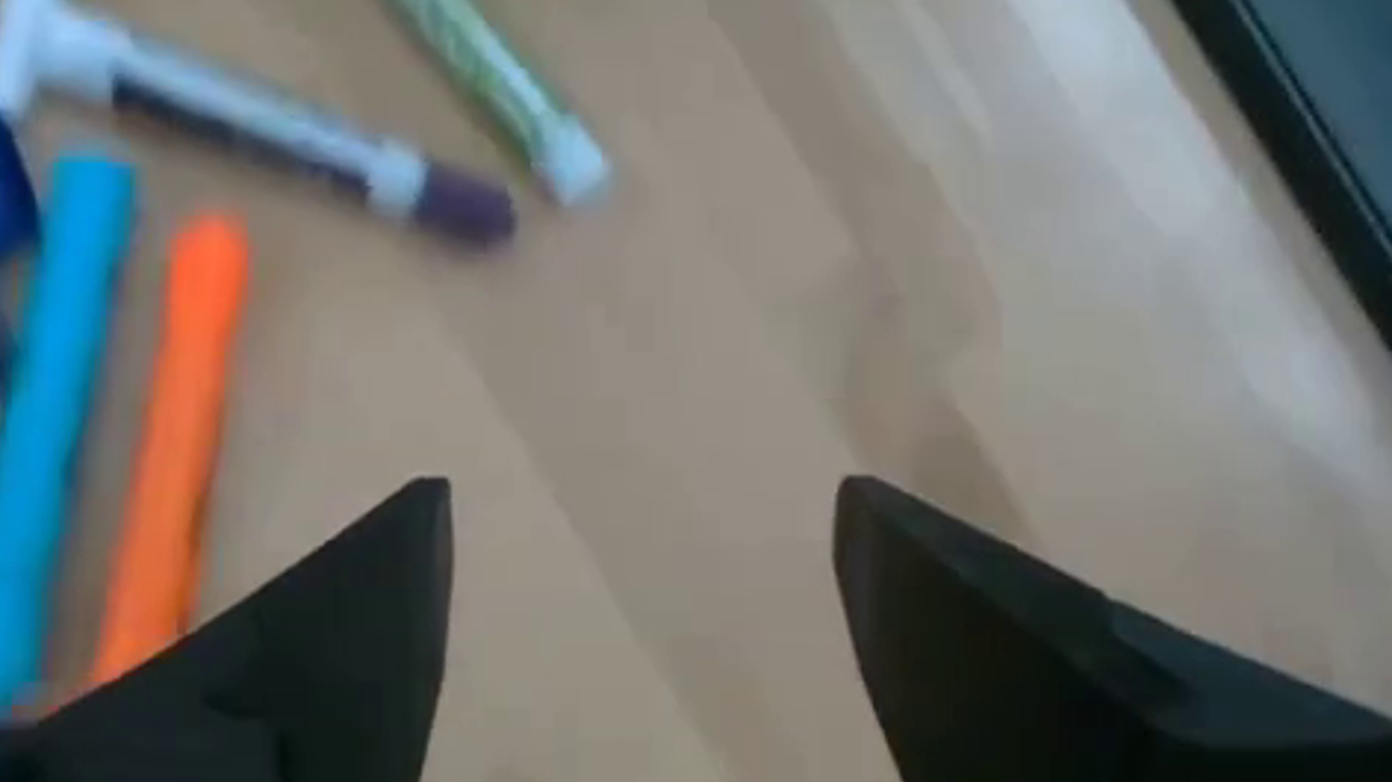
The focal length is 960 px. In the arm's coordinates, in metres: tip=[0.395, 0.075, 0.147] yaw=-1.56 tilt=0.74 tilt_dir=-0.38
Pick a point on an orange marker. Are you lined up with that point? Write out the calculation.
Orange marker: at (166, 470)
Going straight down, the gripper lands at: (424, 600)
Error right in the image ≈ -0.064 m
Error up in the image ≈ 0.025 m
Image right, in the arm's axes = (cos(yaw), sin(yaw)) = (cos(-1.56), sin(-1.56)) = (0.011, -1.000)
Image up, in the arm's axes = (-sin(yaw), cos(yaw)) = (1.000, 0.011)
Move = error right * image right + error up * image up = -0.064 * (0.011, -1.000) + 0.025 * (1.000, 0.011) = (0.024, 0.064) m
Target = tip + move = (0.395, 0.075) + (0.024, 0.064) = (0.419, 0.139) m
Length of the move = sqrt(0.024^2 + 0.064^2) = 0.068 m
Lined up (within 0.02 m)? 0.068 >= 0.02, so no
